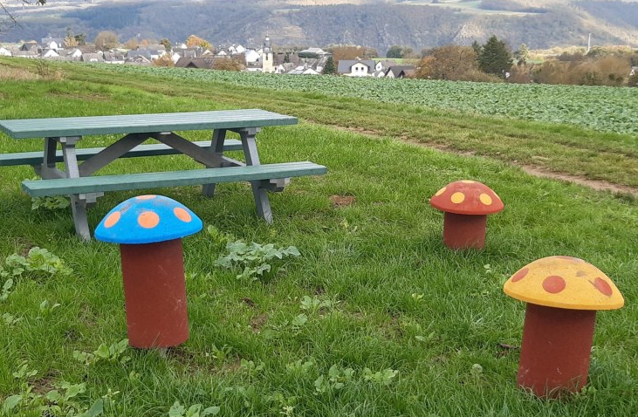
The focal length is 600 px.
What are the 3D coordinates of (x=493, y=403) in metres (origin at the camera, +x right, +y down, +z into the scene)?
(0.69, 0.77, 2.36)

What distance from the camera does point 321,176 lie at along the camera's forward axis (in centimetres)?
657

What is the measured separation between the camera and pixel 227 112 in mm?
5907

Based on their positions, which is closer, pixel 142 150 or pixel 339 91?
pixel 142 150

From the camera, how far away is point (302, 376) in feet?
8.34

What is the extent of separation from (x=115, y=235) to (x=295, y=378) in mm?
979

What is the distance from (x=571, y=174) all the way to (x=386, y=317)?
18.1 feet

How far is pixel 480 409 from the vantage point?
2305 millimetres

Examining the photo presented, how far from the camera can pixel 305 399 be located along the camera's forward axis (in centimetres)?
241

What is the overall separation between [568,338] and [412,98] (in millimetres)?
19290

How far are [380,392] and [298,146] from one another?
5770 mm

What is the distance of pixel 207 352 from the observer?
9.15ft

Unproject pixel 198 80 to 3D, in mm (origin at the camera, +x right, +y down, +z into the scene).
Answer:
(-5357, -5685, 26448)

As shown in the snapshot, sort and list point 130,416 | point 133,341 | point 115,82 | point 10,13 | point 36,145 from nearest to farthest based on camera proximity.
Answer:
1. point 130,416
2. point 133,341
3. point 36,145
4. point 10,13
5. point 115,82

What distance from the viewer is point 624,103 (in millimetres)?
19778

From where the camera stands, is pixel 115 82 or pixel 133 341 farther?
pixel 115 82

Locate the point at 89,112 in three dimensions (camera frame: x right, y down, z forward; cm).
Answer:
(-400, -167, 1033)

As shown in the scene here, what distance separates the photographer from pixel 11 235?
14.3ft

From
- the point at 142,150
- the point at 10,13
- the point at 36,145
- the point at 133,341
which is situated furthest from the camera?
the point at 10,13

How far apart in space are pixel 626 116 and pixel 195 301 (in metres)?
15.1

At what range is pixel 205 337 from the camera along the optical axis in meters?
2.93

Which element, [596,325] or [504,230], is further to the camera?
[504,230]

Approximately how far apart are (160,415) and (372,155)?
220 inches
